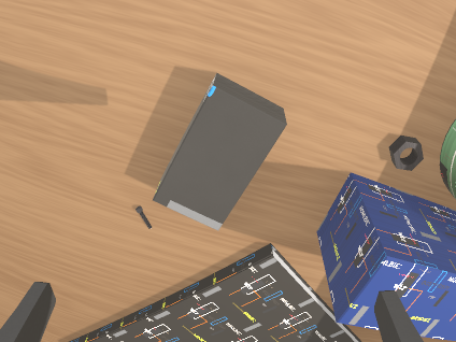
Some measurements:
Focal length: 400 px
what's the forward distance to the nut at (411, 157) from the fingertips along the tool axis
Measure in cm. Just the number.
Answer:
13.4
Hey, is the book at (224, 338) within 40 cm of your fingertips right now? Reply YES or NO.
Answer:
YES.
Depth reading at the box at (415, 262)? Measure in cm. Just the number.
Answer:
18.1
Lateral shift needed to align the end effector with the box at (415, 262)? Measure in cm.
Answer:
right: 9.5
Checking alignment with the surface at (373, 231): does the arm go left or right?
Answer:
right
